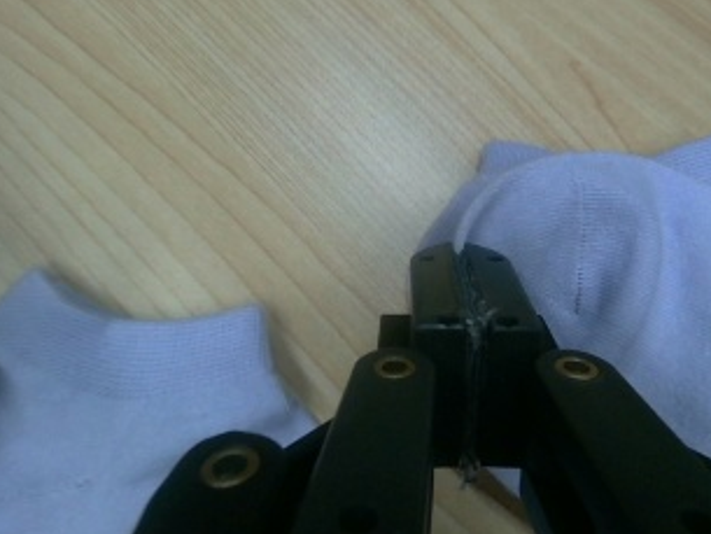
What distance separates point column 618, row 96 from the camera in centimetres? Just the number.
14.6

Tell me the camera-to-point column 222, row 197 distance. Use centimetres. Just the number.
13.9

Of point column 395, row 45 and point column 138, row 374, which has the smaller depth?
point column 138, row 374

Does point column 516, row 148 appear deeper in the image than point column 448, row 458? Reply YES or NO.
YES

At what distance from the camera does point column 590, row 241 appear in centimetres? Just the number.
11.5

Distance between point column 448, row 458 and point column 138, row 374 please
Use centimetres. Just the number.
7.5

